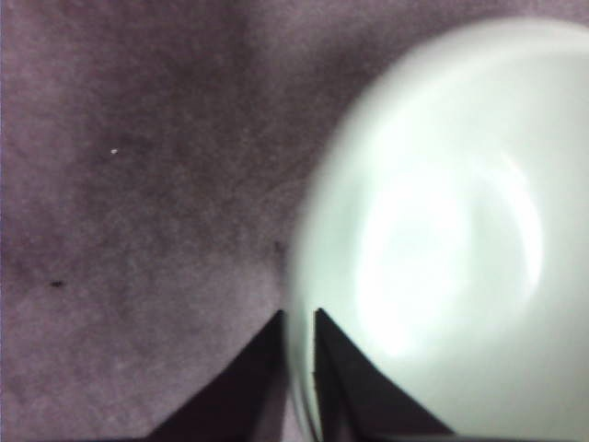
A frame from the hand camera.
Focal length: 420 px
Point (371, 143) has a depth from the camera of 15.1 centimeters.
The actual distance between point (371, 143) and point (73, 211) is close to 10.4 centimeters.
Point (372, 215) lies at roughly 14.9 centimeters from the camera.
In the real scene, point (352, 328) and point (5, 415) are separated by 12.0 centimeters, point to point.
Seen from the camera, point (73, 211) lies at a depth of 13.9 centimeters.
